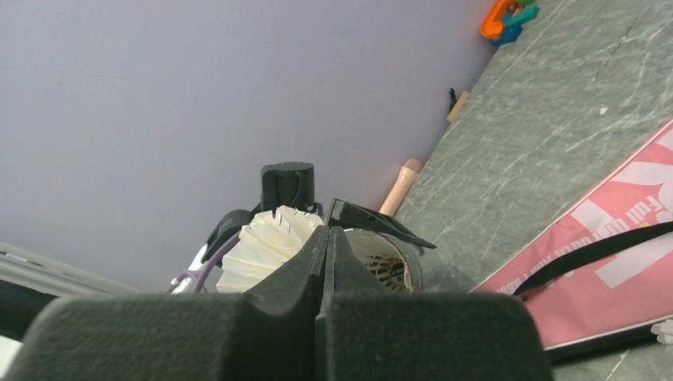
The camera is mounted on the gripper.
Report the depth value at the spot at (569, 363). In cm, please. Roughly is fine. Looks like 36 cm.
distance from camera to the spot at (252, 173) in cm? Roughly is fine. 73 cm or so.
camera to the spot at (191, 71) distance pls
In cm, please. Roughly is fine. The depth is 65 cm.
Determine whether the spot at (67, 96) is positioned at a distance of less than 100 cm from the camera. yes
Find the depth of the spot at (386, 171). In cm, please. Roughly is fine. The depth is 82 cm.
